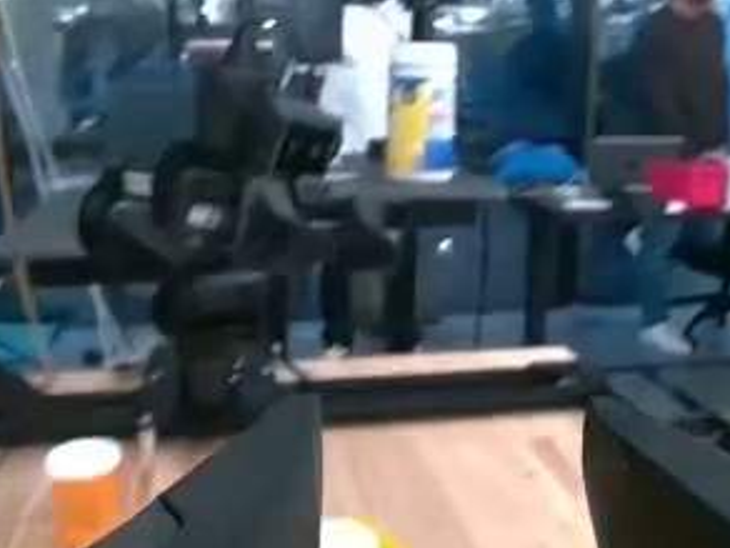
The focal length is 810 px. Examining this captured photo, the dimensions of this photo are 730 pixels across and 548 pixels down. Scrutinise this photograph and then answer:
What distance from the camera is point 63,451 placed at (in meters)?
0.537

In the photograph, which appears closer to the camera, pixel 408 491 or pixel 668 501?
pixel 668 501

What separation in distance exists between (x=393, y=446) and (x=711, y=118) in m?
2.764

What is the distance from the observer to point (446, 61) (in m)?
1.315

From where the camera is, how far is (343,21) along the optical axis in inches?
55.43

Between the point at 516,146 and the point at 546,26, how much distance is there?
2.383 ft

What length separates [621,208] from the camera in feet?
8.475

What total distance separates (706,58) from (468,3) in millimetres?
997

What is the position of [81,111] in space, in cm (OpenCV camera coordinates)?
(-115.1, -66.1, 335.4)

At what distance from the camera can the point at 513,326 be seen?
3373mm

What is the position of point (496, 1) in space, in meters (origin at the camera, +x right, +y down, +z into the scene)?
(0.559, -1.152, 3.441)

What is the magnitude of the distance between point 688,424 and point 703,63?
271.7 centimetres

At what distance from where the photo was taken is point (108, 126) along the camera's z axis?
337.3 cm

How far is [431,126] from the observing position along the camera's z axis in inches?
52.51

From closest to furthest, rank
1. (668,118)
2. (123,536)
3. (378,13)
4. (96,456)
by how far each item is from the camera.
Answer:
(123,536) < (96,456) < (378,13) < (668,118)

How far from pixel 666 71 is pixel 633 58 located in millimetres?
175

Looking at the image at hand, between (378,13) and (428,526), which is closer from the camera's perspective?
(428,526)

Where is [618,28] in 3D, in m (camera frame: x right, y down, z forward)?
(1.101, -1.059, 3.497)

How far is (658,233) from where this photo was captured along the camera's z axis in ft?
10.595

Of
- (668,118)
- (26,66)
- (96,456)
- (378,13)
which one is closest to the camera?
(96,456)

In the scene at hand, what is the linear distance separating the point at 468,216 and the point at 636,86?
7.025 ft

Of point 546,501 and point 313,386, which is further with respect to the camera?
point 313,386

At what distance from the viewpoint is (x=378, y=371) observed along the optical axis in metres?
0.849
